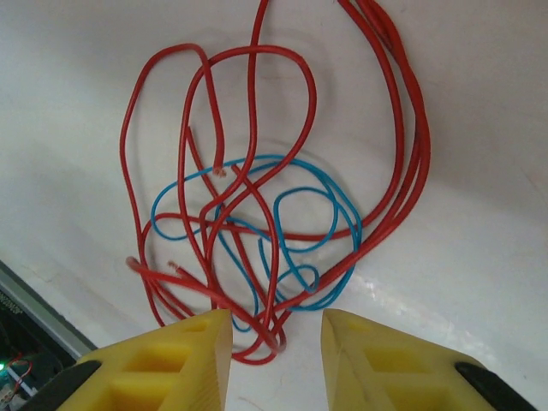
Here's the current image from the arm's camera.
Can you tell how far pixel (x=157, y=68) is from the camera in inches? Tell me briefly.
From the viewpoint of this photo, pixel (x=157, y=68) is 7.2 in away.
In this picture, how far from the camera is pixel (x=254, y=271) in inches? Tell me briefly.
Pixel (x=254, y=271) sits 7.3 in from the camera.
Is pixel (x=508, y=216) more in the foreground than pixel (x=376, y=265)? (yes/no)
yes
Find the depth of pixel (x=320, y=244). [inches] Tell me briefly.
Pixel (x=320, y=244) appears at a camera distance of 6.3 in.
